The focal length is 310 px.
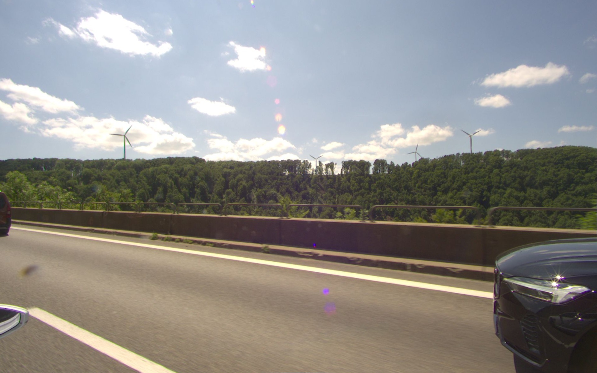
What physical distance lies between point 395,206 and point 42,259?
8627 mm

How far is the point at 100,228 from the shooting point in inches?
516

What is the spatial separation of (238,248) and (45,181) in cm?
2917

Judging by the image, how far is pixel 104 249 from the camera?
889 centimetres

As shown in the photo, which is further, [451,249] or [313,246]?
[313,246]

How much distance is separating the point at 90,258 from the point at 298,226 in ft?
17.2

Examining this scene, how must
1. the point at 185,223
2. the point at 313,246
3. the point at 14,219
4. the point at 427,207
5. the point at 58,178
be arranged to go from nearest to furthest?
the point at 427,207, the point at 313,246, the point at 185,223, the point at 14,219, the point at 58,178

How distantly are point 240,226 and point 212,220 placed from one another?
4.16 feet

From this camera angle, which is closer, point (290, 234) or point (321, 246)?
point (321, 246)

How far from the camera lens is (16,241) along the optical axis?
10.5 meters

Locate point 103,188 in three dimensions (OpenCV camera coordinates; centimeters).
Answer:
(-1777, -35, 2781)

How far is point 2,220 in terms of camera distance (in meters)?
12.0

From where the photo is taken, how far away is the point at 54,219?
16.7 meters

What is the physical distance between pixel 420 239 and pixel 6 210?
15.2 meters

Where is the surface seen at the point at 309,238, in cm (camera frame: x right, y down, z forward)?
(28, 119, 818)

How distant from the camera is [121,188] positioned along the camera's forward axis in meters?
27.5

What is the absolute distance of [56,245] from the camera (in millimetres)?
9503

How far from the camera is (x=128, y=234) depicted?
1173 centimetres

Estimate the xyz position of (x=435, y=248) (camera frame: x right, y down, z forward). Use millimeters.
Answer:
(2920, 1157, 6509)

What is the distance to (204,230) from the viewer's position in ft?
34.0

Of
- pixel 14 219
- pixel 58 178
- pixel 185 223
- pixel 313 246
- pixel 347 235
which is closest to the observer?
pixel 347 235

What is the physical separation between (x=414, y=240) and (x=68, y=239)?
11.6m
